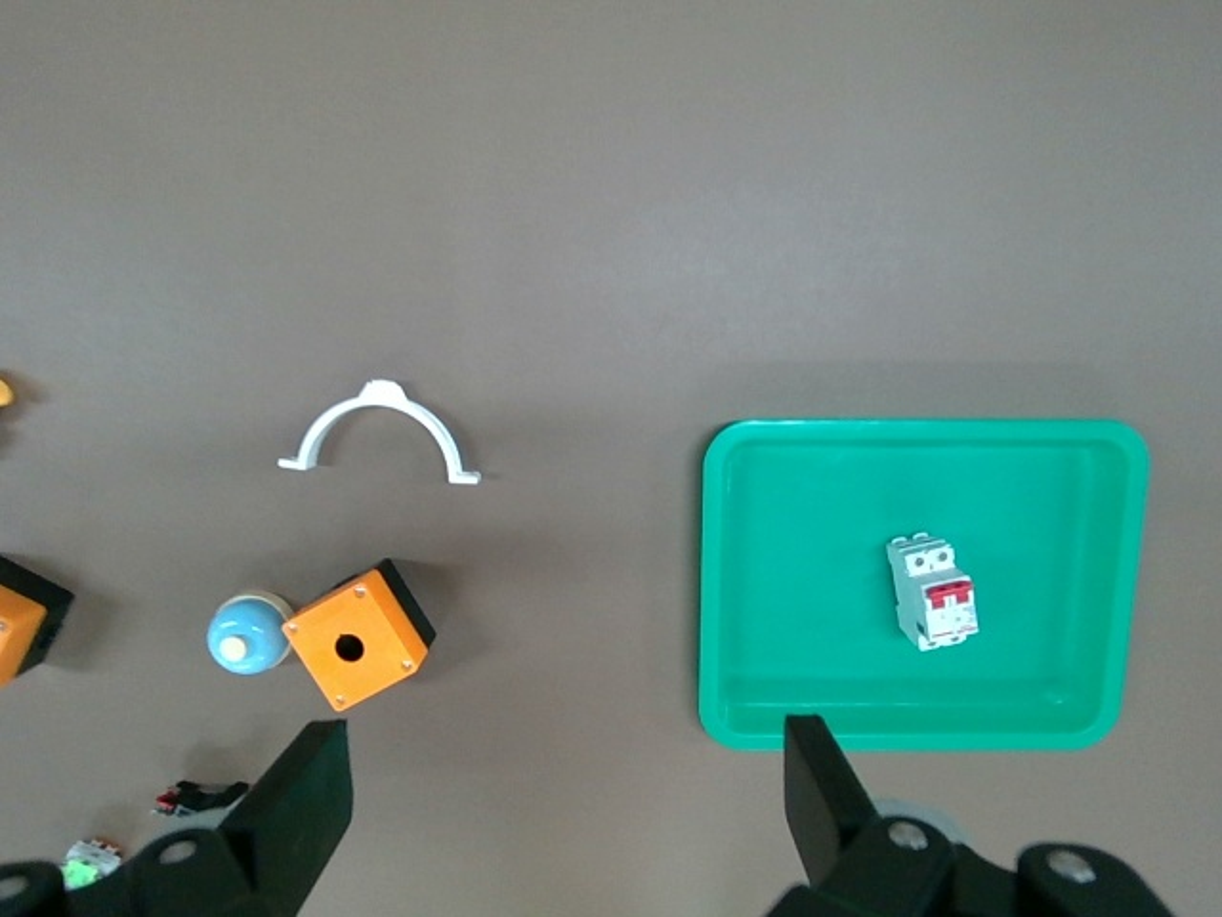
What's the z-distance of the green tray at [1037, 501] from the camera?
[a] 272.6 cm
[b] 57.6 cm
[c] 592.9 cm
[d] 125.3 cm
b
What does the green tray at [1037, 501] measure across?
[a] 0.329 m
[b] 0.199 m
a
